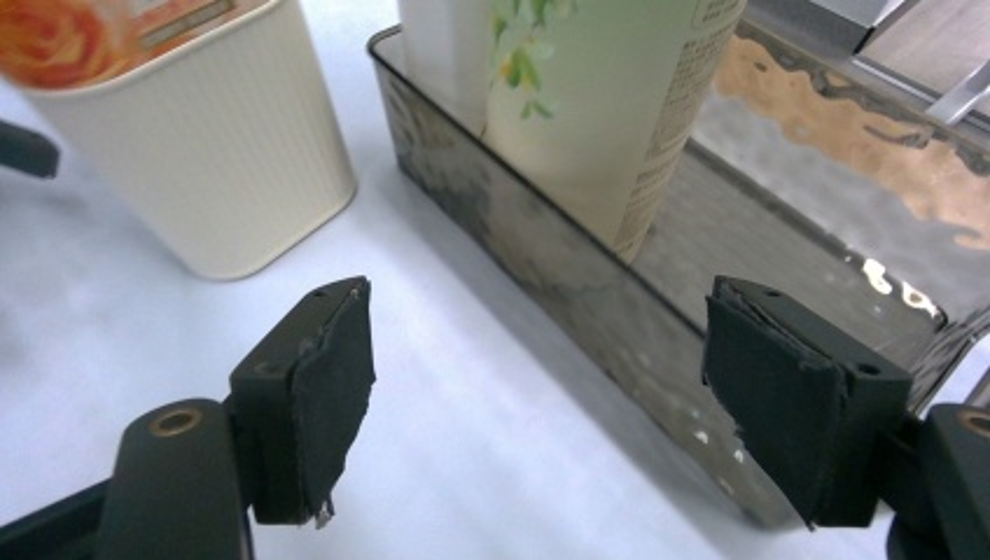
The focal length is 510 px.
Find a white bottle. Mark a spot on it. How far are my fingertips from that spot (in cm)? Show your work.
Where the fingertips would meet: at (534, 309), depth ~ 11.2 cm
White bottle: at (603, 64), depth ~ 14.0 cm
Forward = object depth - fingertip depth = 14.0 - 11.2 = 2.8 cm
Right of the fingertips ~ 2.1 cm
Down from the fingertips ~ -6.6 cm
Total distance = sqrt(forward**2 + right**2 + down**2) = sqrt(2.8**2 + 2.1**2 + (-6.6)**2) = 7.5 cm
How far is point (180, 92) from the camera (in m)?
0.174
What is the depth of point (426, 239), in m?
0.265
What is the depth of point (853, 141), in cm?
23.3
